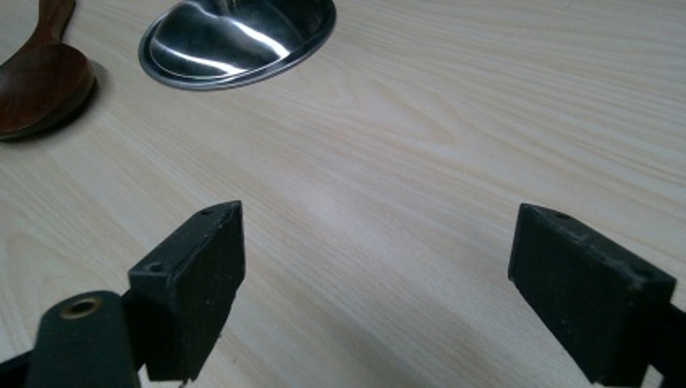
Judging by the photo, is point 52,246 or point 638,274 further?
point 52,246

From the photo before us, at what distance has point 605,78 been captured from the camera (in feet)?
0.631

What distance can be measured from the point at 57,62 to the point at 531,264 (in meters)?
0.304

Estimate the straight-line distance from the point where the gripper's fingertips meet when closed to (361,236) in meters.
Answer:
0.042

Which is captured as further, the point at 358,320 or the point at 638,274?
the point at 358,320

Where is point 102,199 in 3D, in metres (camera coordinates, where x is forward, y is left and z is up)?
(0.181, 0.124, -0.003)

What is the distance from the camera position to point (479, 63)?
211mm

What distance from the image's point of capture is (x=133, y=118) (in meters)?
0.216

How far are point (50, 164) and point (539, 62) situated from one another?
11.44 inches

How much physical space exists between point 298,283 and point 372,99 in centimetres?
11.4

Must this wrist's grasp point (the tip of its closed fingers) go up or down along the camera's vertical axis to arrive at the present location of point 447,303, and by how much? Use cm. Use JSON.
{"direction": "down", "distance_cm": 3.5}

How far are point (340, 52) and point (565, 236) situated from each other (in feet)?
0.642

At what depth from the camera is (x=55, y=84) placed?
0.733 feet

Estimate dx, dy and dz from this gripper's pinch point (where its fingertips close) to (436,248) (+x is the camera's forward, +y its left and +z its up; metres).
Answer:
(0.034, -0.030, -0.016)

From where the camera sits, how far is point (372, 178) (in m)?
0.170

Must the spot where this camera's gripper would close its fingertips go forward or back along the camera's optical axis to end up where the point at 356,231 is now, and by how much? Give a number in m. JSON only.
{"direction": "forward", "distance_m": 0.042}

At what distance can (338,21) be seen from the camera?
0.256 meters

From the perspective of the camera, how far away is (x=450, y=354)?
0.402ft

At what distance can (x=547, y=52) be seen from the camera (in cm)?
21.0

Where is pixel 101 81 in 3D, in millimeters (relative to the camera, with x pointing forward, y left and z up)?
(244, 169, 78)

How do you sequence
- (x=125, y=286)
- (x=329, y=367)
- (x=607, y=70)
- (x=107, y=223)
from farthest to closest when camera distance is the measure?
(x=607, y=70) → (x=107, y=223) → (x=125, y=286) → (x=329, y=367)

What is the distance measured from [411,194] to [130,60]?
0.231m

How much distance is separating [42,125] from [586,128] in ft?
0.984

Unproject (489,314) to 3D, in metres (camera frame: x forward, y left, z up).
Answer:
(0.129, -0.054, -0.044)

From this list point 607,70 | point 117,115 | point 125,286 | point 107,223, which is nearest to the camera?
point 125,286

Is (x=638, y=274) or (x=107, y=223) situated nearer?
(x=638, y=274)

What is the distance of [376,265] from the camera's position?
0.145 meters
